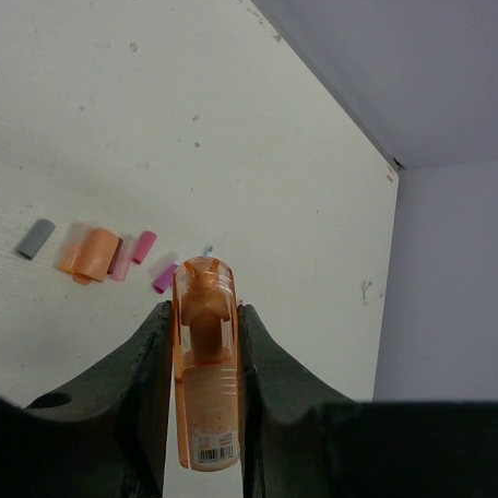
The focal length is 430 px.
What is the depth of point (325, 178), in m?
0.640
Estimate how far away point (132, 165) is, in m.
0.378
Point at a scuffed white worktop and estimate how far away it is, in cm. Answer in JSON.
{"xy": [44, 109], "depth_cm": 31.7}
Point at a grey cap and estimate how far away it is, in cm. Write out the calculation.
Position in the image: (35, 238)
Opposite edges: (22, 255), (48, 219)
Apparent span = √((48 - 22)² + (255 - 219)²) = 44 px
Physical span ≈ 3.2 cm
Distance = focal length · physical span / apparent span = 430 · 3.2 / 44 = 31.3 cm
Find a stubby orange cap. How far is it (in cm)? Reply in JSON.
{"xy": [95, 253], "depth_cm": 33.1}
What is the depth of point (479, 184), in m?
0.823
